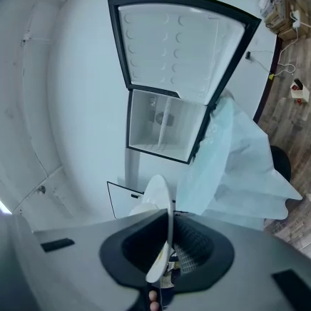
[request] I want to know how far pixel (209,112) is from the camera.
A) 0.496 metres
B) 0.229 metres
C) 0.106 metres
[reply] A
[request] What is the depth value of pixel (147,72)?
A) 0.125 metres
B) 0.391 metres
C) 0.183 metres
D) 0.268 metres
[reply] B
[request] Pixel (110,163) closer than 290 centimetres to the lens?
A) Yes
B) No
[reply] A
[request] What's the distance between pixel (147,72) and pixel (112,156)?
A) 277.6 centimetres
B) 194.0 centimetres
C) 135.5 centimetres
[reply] C
